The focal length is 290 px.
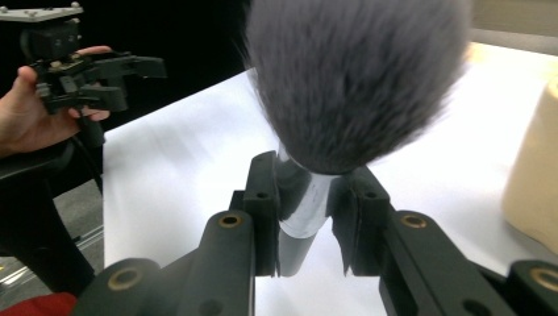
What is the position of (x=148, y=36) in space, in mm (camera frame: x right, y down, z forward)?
(-358, -332, 779)

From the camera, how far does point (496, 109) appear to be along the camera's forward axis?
298mm

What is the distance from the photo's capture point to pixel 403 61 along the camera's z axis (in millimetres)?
50

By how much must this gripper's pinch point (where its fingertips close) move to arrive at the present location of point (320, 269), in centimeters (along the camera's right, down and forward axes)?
(2.3, 7.9, 10.6)

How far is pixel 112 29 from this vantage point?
736 millimetres

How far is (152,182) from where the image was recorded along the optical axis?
355 millimetres

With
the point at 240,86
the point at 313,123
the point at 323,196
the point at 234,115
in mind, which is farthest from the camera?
the point at 240,86

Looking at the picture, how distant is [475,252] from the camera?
199mm

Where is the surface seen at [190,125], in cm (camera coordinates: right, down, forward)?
(-13.6, -4.9, 44.1)

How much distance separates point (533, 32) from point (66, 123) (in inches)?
62.98

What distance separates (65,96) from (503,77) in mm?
480

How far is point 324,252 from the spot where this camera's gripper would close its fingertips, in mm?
138

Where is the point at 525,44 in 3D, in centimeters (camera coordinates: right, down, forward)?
(104.7, -48.0, 120.3)

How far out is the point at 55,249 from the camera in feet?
1.442

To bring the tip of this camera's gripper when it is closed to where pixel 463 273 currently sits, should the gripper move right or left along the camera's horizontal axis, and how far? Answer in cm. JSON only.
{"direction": "right", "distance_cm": 2.6}

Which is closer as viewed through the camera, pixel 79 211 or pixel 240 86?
pixel 240 86

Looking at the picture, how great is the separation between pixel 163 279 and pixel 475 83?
1.318 feet

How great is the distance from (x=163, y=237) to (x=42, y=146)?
0.725 ft

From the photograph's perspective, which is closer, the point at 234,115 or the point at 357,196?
the point at 357,196

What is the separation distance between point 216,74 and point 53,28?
2.054 feet

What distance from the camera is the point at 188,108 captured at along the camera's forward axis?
48.7 cm

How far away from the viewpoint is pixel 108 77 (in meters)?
0.351

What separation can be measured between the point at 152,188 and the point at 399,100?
0.345 m

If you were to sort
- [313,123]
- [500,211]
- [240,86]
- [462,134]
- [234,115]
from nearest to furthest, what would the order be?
[313,123]
[500,211]
[462,134]
[234,115]
[240,86]

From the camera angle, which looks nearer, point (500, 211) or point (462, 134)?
point (500, 211)

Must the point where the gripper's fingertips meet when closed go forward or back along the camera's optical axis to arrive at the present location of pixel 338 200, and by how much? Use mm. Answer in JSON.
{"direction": "back", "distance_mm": 26}

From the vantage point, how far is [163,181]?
0.352 metres
